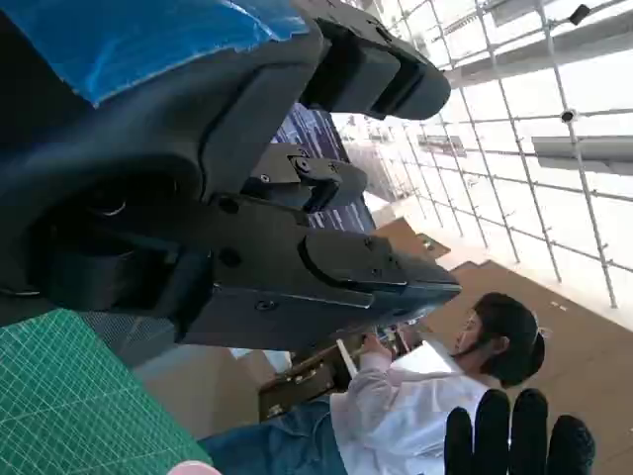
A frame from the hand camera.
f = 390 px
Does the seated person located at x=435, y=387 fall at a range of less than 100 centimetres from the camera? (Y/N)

Y

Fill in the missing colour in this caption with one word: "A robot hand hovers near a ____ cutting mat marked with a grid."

Green

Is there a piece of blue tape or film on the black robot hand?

Yes, a piece of blue tape or film is stuck on it at the top left.

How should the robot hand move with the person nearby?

Slowly, keeping clear of them.

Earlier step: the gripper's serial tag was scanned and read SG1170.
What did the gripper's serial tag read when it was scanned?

SG1170

